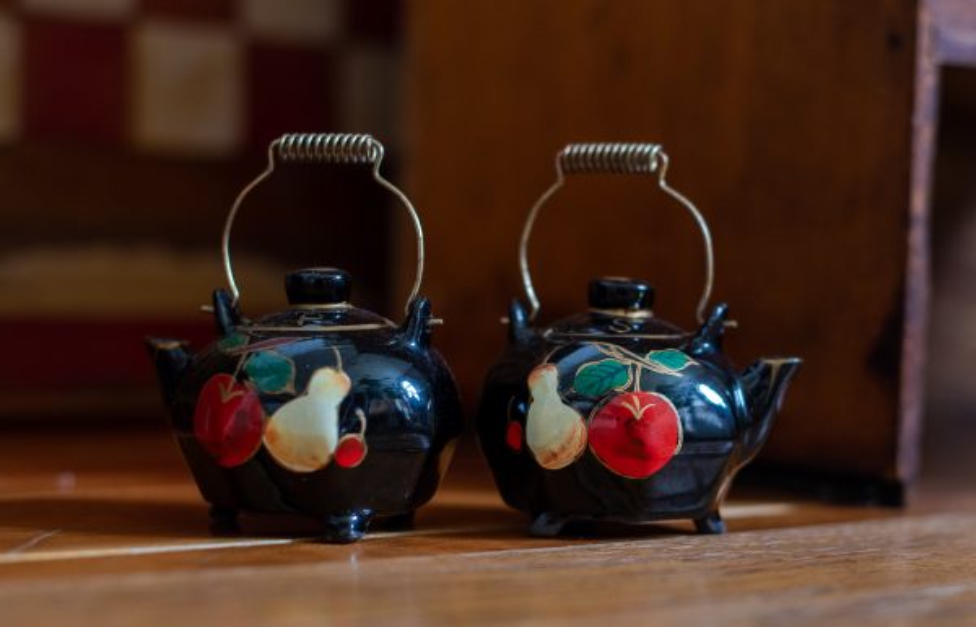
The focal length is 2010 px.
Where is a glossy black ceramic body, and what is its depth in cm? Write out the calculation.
Position in the image: (610, 425)
Edges: (477, 425), (776, 406)
Span in pixels = sqrt((776 - 477)**2 + (425 - 406)**2) = 300 px
Real span ~ 6.6 cm
Depth = focal length * real span / span in pixels = 2010 * 6.6 / 300 = 44.2 cm
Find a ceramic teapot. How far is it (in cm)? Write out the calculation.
Position in the image: (314, 391)
Edges: (314, 134), (327, 538)
Span in pixels = sqrt((327 - 314)**2 + (538 - 134)**2) = 404 px
Real span ~ 8.7 cm
Depth = focal length * real span / span in pixels = 2010 * 8.7 / 404 = 43.3 cm
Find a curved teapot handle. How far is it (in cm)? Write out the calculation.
Position in the image: (329, 157)
Edges: (238, 194), (396, 186)
Span in pixels = sqrt((396 - 238)**2 + (194 - 186)**2) = 158 px
Real span ~ 3.6 cm
Depth = focal length * real span / span in pixels = 2010 * 3.6 / 158 = 45.8 cm
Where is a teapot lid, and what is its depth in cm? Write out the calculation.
Position in the image: (319, 305)
Edges: (244, 326), (394, 324)
Span in pixels = sqrt((394 - 244)**2 + (326 - 324)**2) = 150 px
Real span ~ 3.3 cm
Depth = focal length * real span / span in pixels = 2010 * 3.3 / 150 = 44.2 cm
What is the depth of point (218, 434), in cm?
43.2
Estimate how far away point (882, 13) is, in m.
0.513
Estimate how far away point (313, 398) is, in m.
0.427
